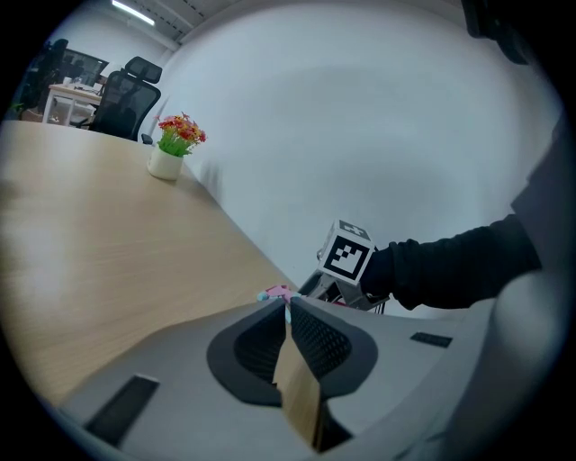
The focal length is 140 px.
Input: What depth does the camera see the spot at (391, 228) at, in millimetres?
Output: 337 mm
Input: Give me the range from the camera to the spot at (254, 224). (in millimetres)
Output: 477 mm
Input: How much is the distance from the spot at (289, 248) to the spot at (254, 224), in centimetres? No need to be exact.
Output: 15 cm
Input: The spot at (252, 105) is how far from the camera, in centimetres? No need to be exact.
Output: 46 cm
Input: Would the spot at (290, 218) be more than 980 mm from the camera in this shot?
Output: no
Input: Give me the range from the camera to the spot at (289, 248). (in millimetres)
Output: 439 mm
